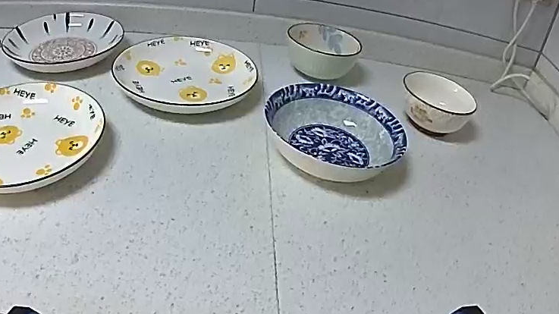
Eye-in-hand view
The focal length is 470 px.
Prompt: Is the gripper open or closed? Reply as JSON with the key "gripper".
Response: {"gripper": "open"}

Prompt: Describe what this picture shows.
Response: Several patterned plates and bowls are set out on a white speckled countertop against a wall, with a white cable hanging at the right.

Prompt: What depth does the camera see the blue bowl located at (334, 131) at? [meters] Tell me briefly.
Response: Around 0.588 meters.

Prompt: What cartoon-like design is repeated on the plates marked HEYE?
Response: Yellow bear faces

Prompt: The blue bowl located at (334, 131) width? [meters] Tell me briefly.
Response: Best guess: 0.164 meters.

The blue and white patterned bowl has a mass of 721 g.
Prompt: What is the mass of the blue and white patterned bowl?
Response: The blue and white patterned bowl has a mass of 721 g.

